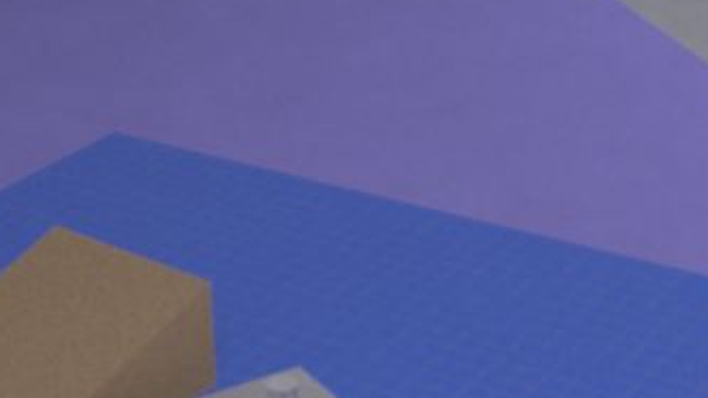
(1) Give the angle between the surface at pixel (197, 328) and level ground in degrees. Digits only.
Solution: 90
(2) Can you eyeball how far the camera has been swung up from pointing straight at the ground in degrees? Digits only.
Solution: 66
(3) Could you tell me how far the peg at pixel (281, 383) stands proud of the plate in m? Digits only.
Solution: 0.024
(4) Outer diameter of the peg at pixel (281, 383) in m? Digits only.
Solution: 0.012
